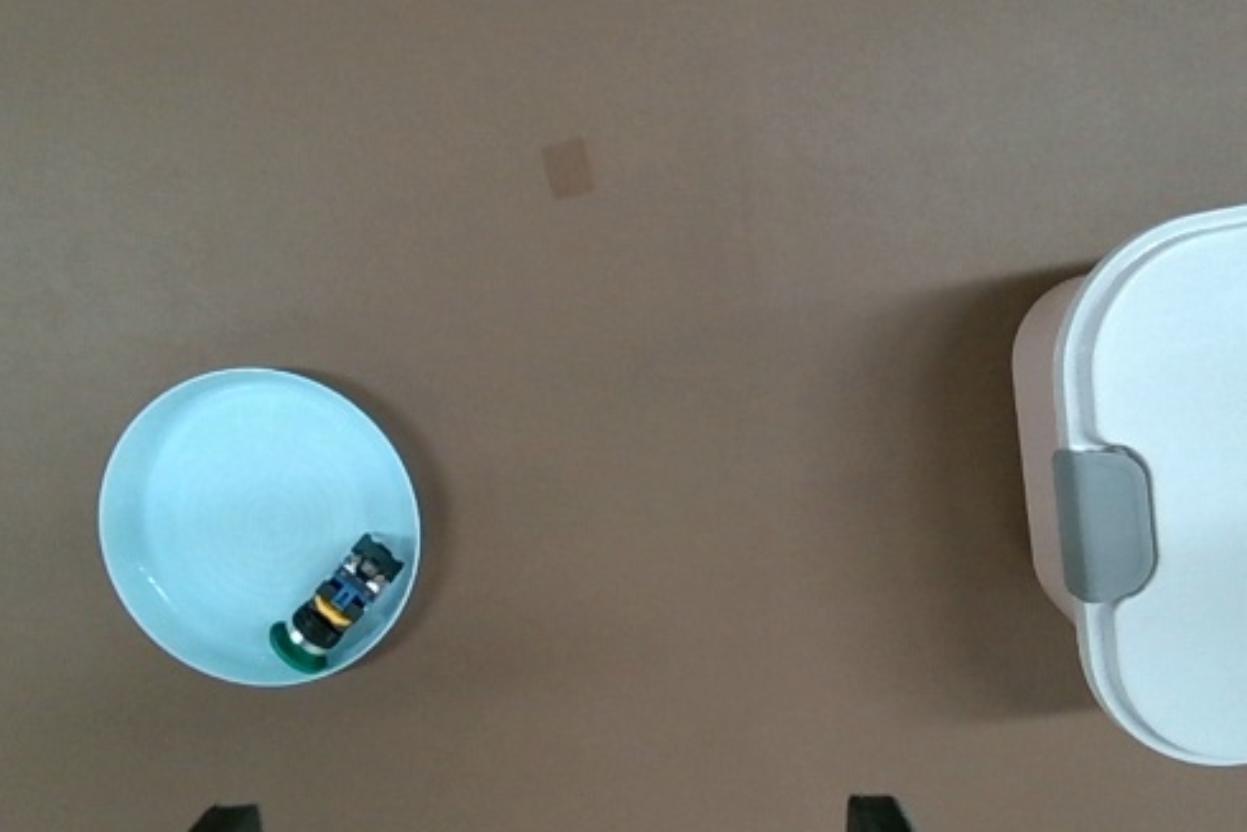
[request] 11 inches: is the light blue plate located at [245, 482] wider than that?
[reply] no
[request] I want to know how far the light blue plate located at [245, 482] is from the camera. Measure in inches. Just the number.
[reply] 22.5
